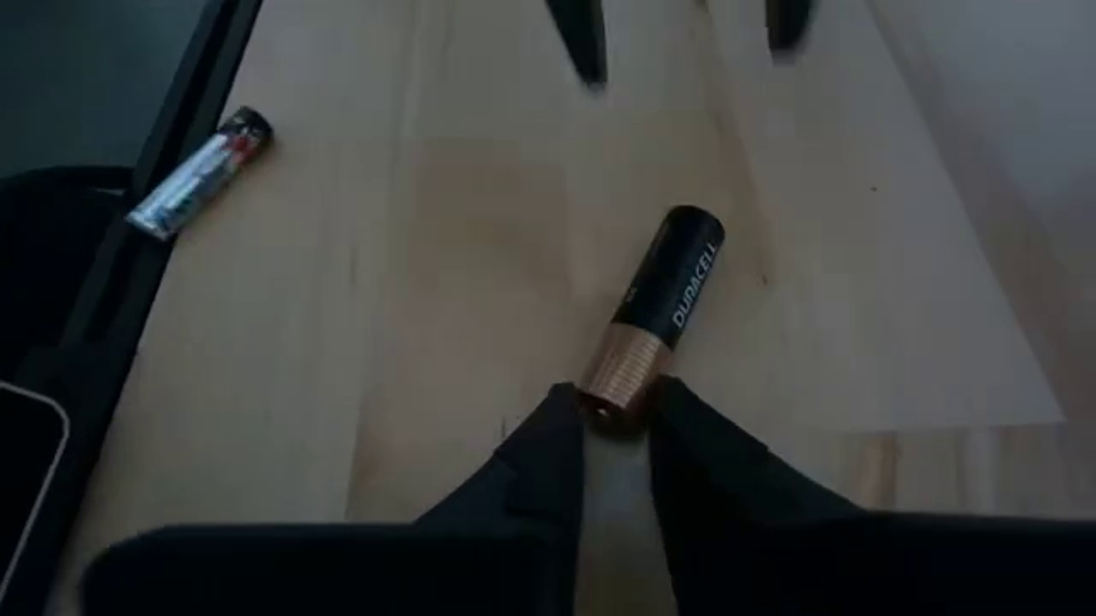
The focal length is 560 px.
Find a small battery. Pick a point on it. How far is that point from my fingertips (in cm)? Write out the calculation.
Where the fingertips would meet: at (607, 405), depth ≈ 10.9 cm
Small battery: at (242, 137), depth ≈ 14.5 cm
Ahead = object depth - fingertip depth = 14.5 - 10.9 = 3.6 cm
Right of the fingertips ≈ -9.2 cm
Down from the fingertips ≈ -6.4 cm
Distance = sqrt(ahead^2 + right^2 + down^2) = sqrt(3.6^2 + (-9.2)^2 + (-6.4)^2) = 11.8 cm
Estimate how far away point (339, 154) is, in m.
0.147
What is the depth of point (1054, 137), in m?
0.130
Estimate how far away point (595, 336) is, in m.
0.117
